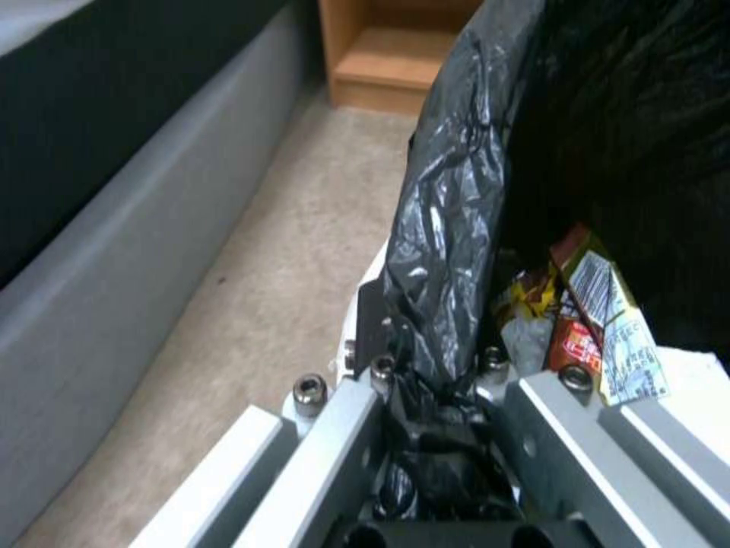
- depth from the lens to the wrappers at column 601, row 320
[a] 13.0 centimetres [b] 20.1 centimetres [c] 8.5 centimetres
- b
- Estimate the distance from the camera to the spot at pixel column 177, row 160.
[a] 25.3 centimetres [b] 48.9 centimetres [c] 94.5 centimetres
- b
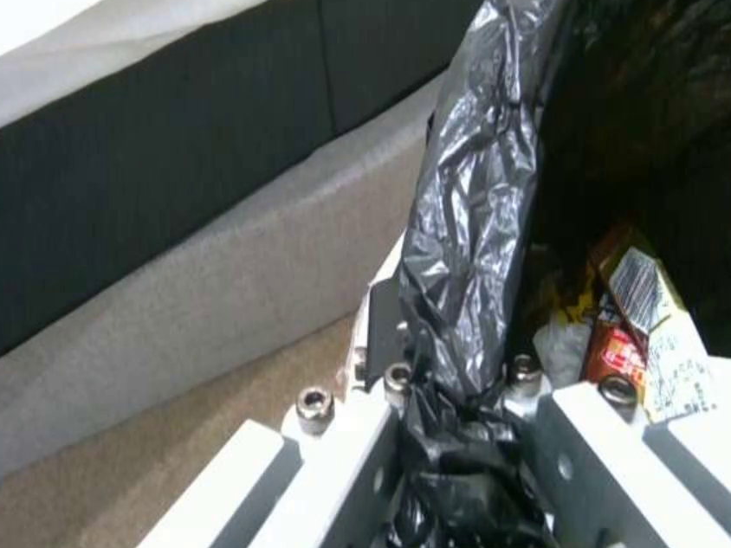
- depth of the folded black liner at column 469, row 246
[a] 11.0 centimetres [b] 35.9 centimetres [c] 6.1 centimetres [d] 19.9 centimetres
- a
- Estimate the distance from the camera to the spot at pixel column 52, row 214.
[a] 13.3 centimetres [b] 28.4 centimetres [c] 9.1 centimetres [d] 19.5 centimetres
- b
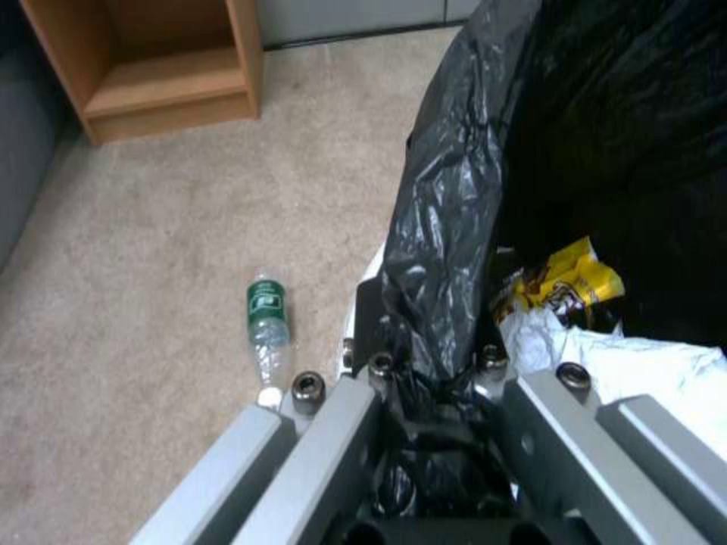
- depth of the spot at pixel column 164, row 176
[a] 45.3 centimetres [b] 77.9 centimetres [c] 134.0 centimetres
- b
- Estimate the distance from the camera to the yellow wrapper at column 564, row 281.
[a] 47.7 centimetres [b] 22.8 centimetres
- b
